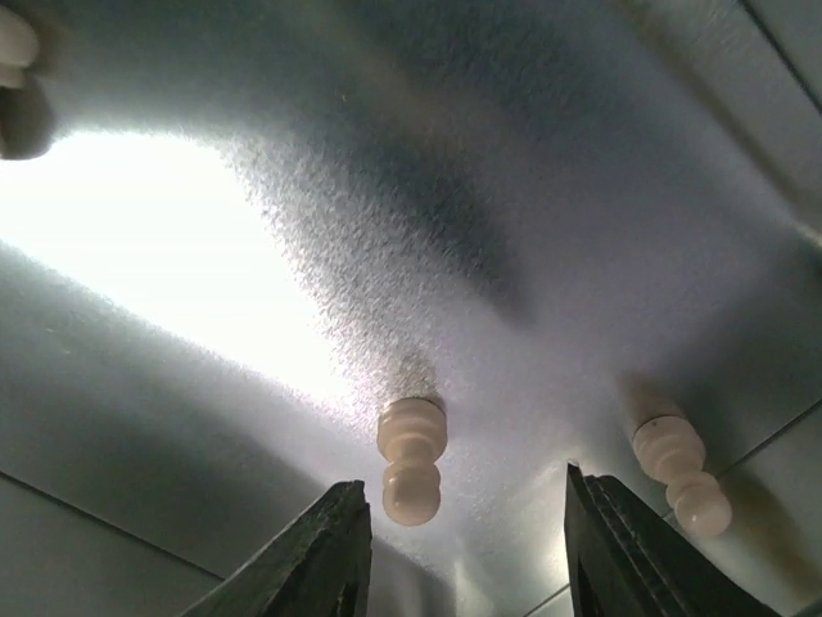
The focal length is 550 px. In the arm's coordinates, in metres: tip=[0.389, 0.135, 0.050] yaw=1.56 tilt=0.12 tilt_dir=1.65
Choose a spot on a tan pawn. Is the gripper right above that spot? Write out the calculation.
Tan pawn: pixel (411, 433)
Spot straight below the gripper: (461, 384)
Offset right in the picture ≈ -0.013 m
Offset up in the picture ≈ -0.005 m
Picture right, in the arm's axes = (cos(yaw), sin(yaw)) = (cos(1.56), sin(1.56)) = (0.011, 1.000)
Picture up, in the arm's axes = (-sin(yaw), cos(yaw)) = (-1.000, 0.011)
Move = offset right × picture right + offset up × picture up = -0.013 × (0.011, 1.000) + (-0.005) × (-1.000, 0.011) = (0.005, -0.013) m
Target = tip + move = (0.389, 0.135) + (0.005, -0.013) = (0.394, 0.122) m
Length of the move = √(0.005² + (-0.013)²) = 0.014 m
Lined up (within 0.02 m)? 0.014 < 0.02, so yes
